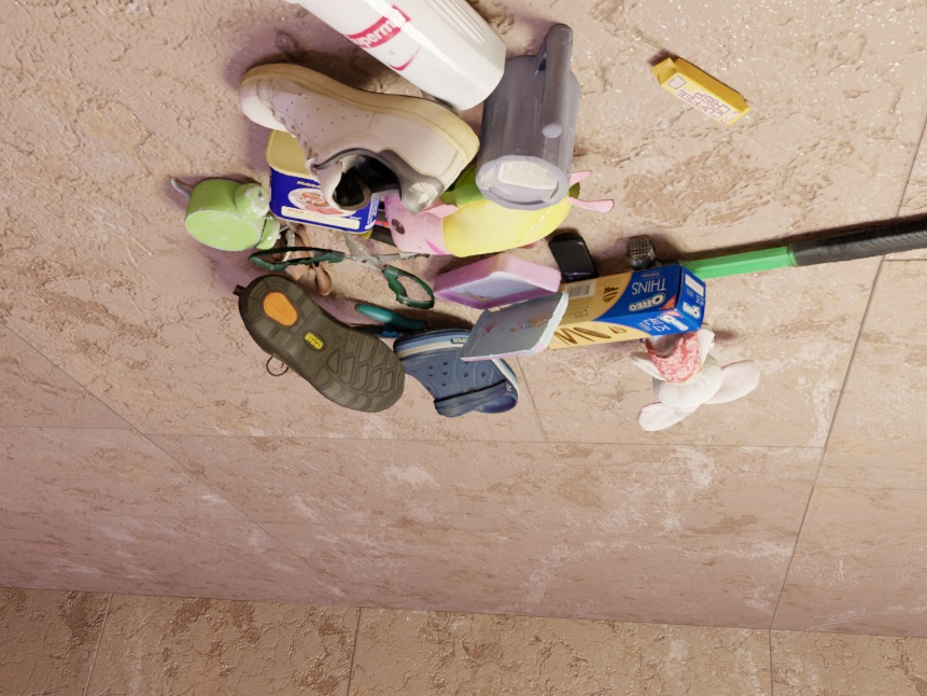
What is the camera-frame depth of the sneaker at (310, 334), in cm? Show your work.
Opposite edges: (235, 289), (399, 399)
Real size across the view ≈ 23.9 cm
Apparent size = √((399 − 235)² + (399 − 289)²) = 197 px
Focal length ≈ 990 px
Distance from the camera = focal length × real size ÷ apparent size = 990 × 23.9 ÷ 197 = 120.1 cm
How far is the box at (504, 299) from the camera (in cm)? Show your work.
Opposite edges: (435, 295), (568, 296)
Real size across the view ≈ 14.5 cm
Apparent size = √((568 − 435)² + (296 − 295)²) = 133 px
Distance from the camera = focal length × real size ÷ apparent size = 990 × 14.5 ÷ 133 = 107.9 cm
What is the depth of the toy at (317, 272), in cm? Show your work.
Opposite edges: (282, 221), (321, 295)
Real size across the view ≈ 9.6 cm
Apparent size = √((321 − 282)² + (295 − 221)²) = 84 px
Distance from the camera = focal length × real size ÷ apparent size = 990 × 9.6 ÷ 84 = 113.1 cm
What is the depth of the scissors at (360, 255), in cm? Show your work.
Opposite edges: (249, 255), (434, 303)
Real size across the view ≈ 21.1 cm
Apparent size = √((434 − 249)² + (303 − 255)²) = 191 px
Distance from the camera = focal length × real size ÷ apparent size = 990 × 21.1 ÷ 191 = 109.4 cm
